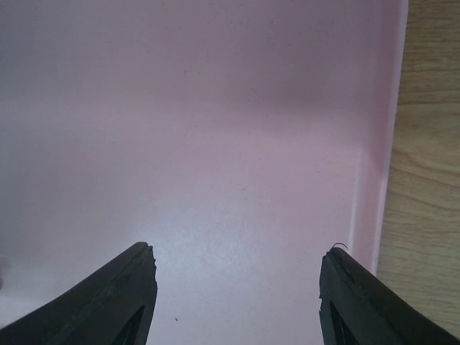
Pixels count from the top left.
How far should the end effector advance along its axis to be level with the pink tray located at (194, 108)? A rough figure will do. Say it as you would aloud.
six centimetres

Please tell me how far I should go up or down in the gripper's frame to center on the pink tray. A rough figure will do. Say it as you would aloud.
three centimetres up

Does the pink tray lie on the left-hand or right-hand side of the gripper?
left

